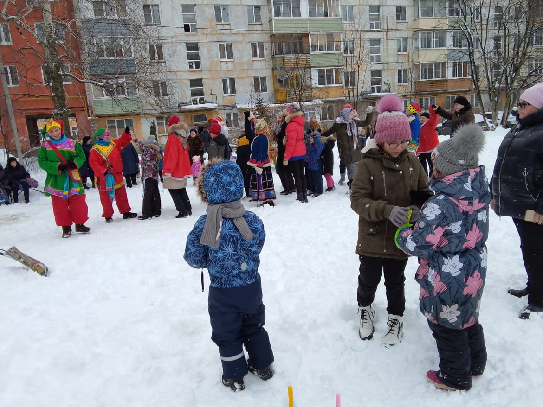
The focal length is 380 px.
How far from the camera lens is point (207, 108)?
31.0 meters

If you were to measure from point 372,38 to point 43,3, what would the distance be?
2986 cm

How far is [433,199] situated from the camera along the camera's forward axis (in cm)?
251

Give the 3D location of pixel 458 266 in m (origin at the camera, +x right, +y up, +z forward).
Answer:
(1.21, -0.41, 2.50)

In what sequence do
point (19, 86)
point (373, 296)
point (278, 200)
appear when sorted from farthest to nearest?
point (19, 86)
point (278, 200)
point (373, 296)

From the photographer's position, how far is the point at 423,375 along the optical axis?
2.87 metres

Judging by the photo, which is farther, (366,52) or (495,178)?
(366,52)

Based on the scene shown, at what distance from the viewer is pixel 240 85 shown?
3287cm

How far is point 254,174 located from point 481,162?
629 cm

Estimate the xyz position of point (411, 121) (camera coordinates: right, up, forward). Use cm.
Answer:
(281, 164, 776)

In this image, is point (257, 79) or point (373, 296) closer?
point (373, 296)

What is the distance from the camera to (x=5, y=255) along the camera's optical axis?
5.06 metres

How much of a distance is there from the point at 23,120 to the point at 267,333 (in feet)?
106

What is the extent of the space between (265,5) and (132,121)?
14.7 meters

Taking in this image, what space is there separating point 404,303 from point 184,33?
31975 millimetres

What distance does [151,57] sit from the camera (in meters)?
28.3

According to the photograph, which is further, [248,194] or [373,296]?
[248,194]

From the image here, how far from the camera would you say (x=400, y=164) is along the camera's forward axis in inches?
119

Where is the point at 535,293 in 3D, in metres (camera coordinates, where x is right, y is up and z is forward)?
(2.34, -0.80, 3.42)

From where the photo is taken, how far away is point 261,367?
9.64 feet

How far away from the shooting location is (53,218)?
9.37m

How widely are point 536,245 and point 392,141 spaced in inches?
64.6

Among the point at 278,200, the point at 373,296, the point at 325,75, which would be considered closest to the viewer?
the point at 373,296
